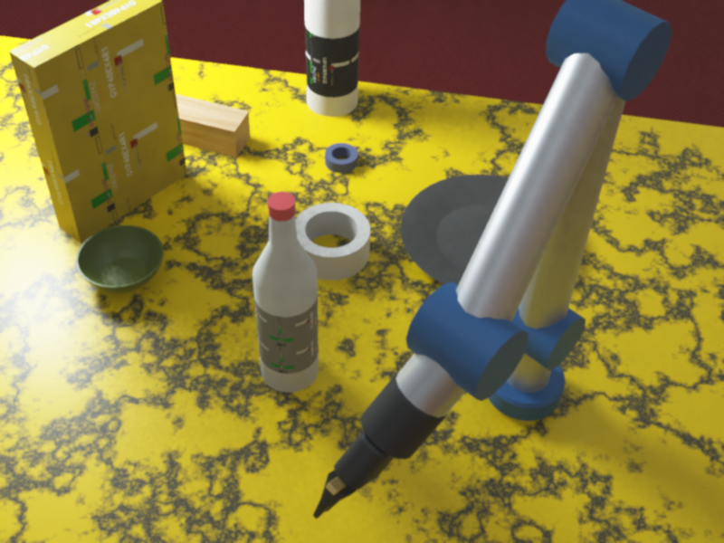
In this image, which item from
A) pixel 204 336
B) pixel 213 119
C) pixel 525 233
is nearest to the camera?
pixel 525 233

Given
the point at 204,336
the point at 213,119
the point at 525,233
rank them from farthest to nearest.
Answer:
the point at 213,119, the point at 204,336, the point at 525,233

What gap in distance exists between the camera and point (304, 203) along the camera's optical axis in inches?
58.72

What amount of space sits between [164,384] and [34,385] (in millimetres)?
166

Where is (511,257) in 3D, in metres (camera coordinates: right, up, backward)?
(0.132, 0.012, -0.847)

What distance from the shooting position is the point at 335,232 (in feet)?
4.730

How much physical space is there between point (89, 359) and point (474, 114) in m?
0.775

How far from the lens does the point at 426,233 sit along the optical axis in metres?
1.441

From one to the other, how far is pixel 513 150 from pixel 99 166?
0.664m

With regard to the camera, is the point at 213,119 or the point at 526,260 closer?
the point at 526,260

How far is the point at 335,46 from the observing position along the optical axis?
5.049 feet

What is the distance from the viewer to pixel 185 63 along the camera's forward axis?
1.736m

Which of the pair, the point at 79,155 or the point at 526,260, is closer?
the point at 526,260

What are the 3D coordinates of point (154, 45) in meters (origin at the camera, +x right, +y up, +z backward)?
(-0.288, 0.313, -1.335)

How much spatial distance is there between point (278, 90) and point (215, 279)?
45.7 centimetres

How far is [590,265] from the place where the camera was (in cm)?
141.4

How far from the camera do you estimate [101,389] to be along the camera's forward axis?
124.2cm

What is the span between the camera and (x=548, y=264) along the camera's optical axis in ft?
3.431

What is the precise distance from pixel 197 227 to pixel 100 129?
0.681 ft

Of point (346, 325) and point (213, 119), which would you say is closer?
point (346, 325)

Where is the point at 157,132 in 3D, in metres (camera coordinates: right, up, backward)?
(-0.304, 0.206, -1.427)

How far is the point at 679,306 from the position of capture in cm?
136.4

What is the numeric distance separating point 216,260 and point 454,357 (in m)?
0.640
